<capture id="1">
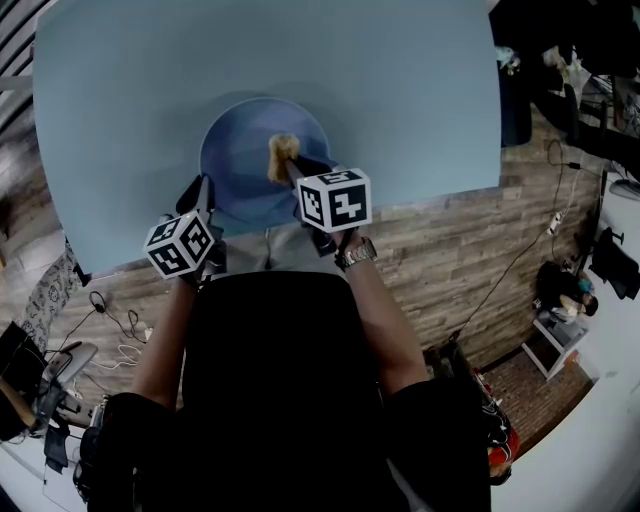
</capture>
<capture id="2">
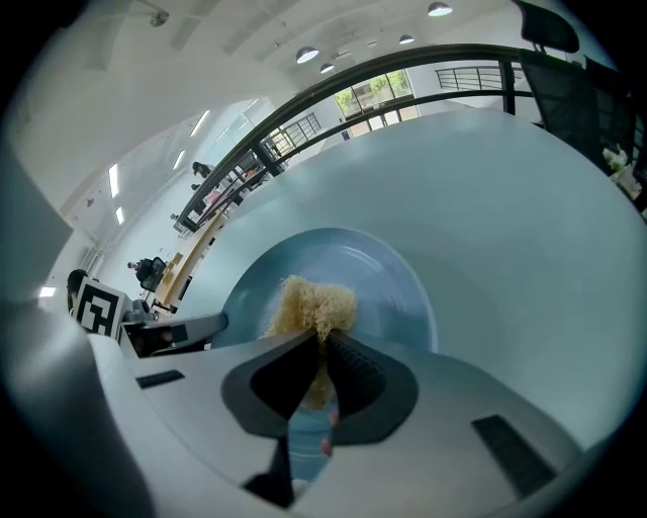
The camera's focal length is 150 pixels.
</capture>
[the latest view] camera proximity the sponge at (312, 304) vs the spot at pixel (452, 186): The sponge at (312, 304).
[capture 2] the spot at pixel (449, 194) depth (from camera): 155 mm.
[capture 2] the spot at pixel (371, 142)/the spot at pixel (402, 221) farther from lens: The spot at pixel (371, 142).
